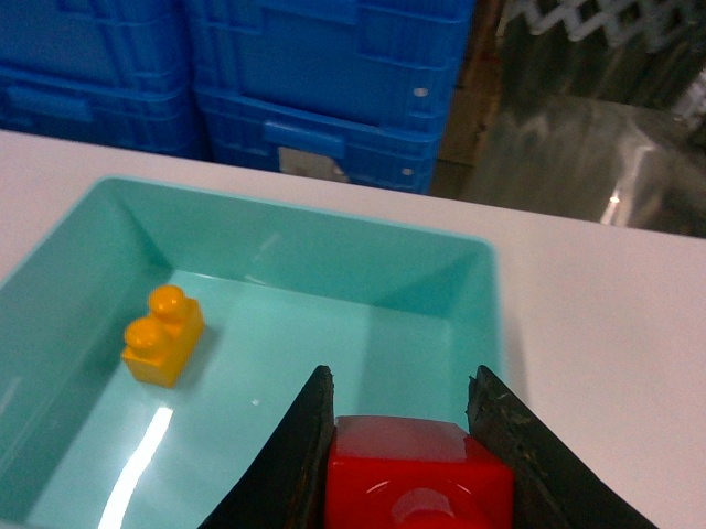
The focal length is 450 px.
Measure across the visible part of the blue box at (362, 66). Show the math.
Real span ≈ 31.3 cm
Edge pixels: (194, 66), (458, 66)
Span in pixels = 458 - 194 = 264 px
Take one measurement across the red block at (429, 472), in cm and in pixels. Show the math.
Real span ≈ 3.2 cm
Edge pixels: (328, 472), (511, 472)
Span in pixels = 511 - 328 = 183 px
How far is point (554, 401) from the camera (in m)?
0.369
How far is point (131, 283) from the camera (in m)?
0.397
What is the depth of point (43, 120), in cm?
59.0
